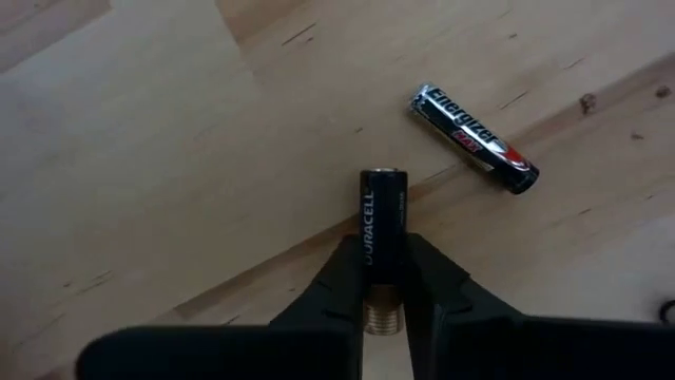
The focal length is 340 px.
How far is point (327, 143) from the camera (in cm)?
10.7
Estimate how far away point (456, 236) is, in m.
0.109
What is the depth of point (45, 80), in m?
0.109
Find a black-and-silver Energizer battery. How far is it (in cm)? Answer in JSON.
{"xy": [476, 137], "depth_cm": 9.7}
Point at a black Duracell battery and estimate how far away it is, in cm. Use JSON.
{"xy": [382, 215], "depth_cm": 9.6}
